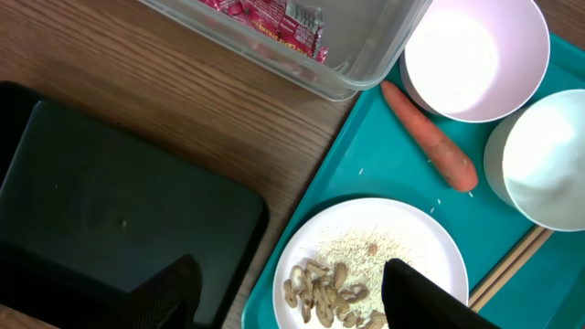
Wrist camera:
Along the approach direction, how far is the carrot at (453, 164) past the fingertips?
~171 mm.

Along the approach direction, how far is the black tray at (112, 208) past the fingertips?
~172 mm.

Test item: indicate whether the black tray is located left or right of the gripper.
Left.

sideways offset the carrot vs gripper
Right by 146 mm.

